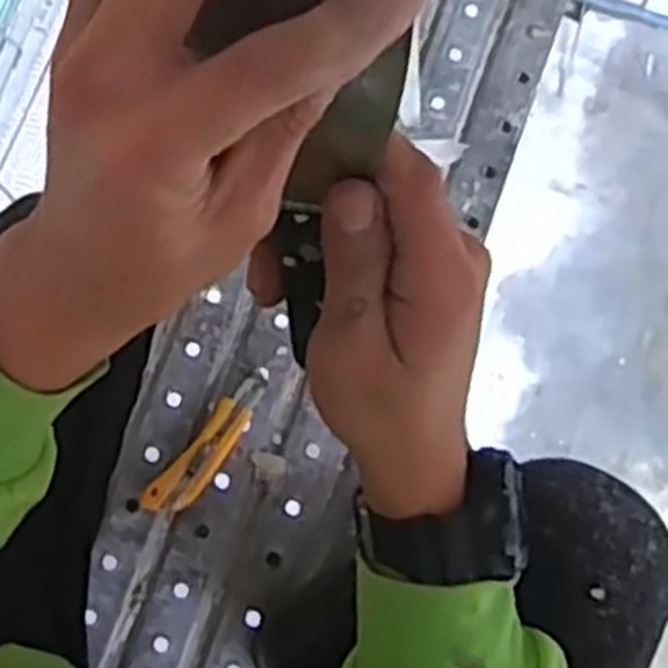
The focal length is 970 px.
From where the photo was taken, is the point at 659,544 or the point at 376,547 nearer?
the point at 376,547

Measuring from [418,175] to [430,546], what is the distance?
0.459 feet

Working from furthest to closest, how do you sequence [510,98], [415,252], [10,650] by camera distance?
1. [510,98]
2. [10,650]
3. [415,252]

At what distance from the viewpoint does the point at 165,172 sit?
0.778ft

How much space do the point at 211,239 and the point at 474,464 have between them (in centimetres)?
15.7

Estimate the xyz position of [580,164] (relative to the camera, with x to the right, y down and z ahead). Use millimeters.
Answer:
(616, -433, 2584)

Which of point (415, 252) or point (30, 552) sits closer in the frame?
point (415, 252)

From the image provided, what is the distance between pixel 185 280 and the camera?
0.278 meters

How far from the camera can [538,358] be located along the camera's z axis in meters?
2.465

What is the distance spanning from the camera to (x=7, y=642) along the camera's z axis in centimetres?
50.5

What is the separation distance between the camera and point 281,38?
0.757 ft

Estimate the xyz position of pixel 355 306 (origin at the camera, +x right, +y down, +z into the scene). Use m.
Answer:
(0.006, -0.009, 0.323)

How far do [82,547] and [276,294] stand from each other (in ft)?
0.877

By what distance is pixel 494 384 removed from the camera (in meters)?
2.406

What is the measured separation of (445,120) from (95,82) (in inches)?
29.19

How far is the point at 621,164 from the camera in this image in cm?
258.9

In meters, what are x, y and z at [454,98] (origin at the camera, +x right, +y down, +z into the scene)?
(0.112, -0.225, 0.952)

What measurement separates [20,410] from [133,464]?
540mm

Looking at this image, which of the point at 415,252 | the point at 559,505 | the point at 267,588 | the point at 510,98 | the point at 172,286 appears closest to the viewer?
the point at 172,286

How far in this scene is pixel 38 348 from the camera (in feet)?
0.970

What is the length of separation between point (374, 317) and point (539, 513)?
0.474ft

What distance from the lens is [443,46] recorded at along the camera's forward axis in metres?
0.962

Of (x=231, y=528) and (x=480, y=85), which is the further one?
(x=480, y=85)
